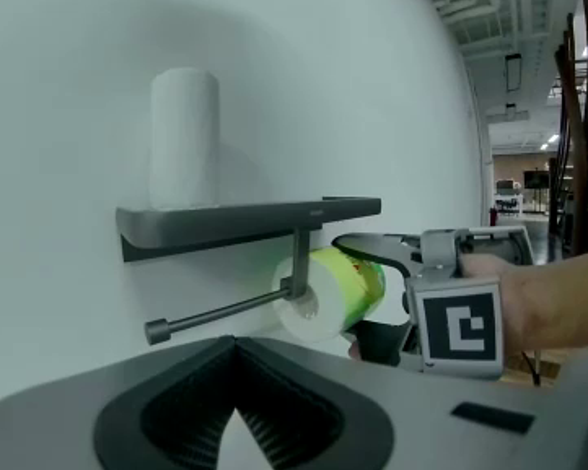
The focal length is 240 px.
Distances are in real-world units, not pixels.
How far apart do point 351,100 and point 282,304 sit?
376 mm

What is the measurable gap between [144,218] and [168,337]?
0.281 ft

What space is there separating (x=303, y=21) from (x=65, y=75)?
14.09 inches

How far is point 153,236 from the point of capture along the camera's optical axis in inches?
4.60

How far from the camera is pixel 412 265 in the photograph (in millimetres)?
223

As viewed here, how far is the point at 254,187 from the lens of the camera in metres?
0.28

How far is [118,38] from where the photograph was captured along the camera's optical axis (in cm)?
14.9

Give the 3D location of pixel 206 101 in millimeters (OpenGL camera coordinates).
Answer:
(-59, 96, -152)

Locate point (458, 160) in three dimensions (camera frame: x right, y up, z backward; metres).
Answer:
(0.848, 0.363, -1.165)

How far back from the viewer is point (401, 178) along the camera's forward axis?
59.7cm

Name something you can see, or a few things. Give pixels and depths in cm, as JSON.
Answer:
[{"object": "holder bar", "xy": [219, 314], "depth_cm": 17.9}]

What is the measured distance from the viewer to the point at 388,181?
0.54 metres

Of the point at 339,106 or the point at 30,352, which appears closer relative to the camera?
the point at 30,352

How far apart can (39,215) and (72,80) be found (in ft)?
0.39

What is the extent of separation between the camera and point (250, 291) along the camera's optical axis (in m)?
0.29

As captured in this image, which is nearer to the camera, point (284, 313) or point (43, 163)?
point (43, 163)

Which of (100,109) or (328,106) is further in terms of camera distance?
(328,106)

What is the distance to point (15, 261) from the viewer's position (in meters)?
0.12
